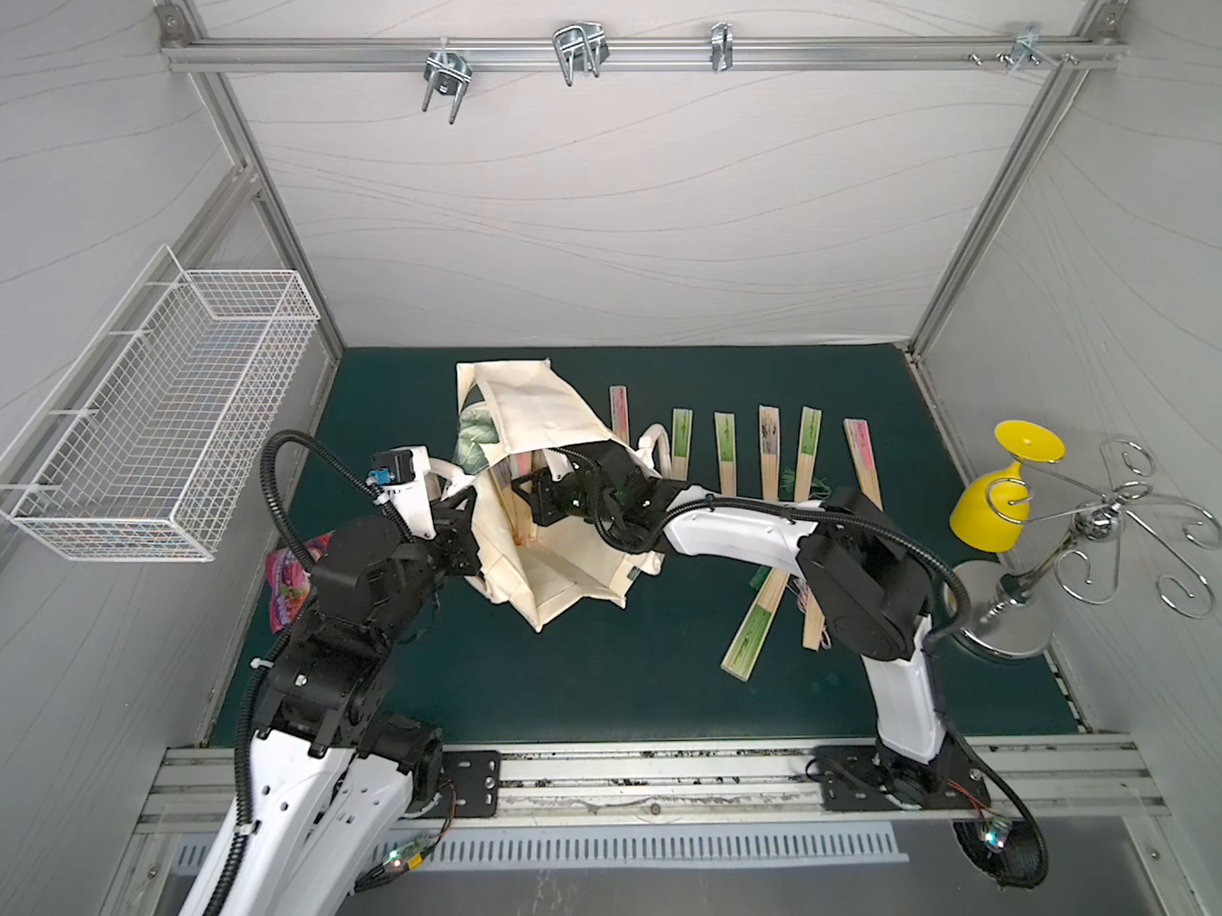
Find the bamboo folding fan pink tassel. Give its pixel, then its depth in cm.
(767, 418), 112.5 cm
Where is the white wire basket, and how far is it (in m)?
(158, 444), 0.700 m
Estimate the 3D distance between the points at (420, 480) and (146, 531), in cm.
24.5
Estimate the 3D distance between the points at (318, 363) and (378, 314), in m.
0.157
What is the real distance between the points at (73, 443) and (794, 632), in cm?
89.4
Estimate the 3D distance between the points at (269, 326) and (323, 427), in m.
0.450
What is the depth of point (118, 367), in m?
0.667
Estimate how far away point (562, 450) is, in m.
0.673
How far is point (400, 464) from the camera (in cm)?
58.1
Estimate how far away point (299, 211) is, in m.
1.027
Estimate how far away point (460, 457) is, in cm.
67.5
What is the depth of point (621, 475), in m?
0.710
